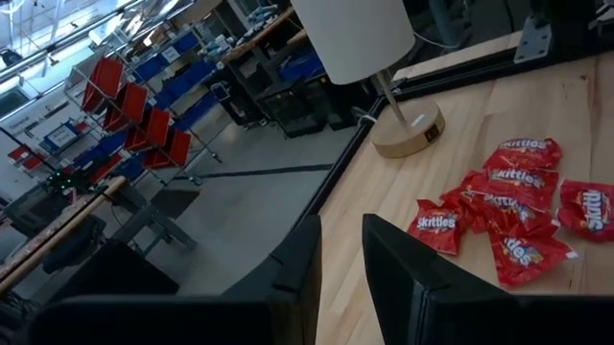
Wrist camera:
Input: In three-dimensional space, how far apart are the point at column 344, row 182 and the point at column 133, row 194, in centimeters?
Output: 238 cm.
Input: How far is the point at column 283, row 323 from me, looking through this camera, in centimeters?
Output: 4 cm.
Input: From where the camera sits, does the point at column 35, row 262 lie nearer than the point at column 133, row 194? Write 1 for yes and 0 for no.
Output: 1
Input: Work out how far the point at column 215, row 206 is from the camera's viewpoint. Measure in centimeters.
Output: 313 cm.
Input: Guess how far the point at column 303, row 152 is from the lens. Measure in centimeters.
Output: 294 cm.
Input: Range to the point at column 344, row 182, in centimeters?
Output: 62 cm.
